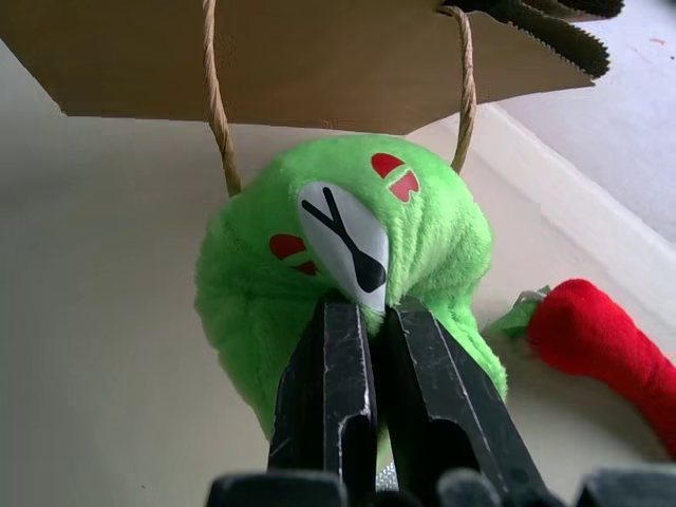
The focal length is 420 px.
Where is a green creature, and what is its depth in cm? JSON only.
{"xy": [367, 217], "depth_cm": 8.5}
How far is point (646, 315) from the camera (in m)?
0.23
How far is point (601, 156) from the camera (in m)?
0.29
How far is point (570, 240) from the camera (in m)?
0.25
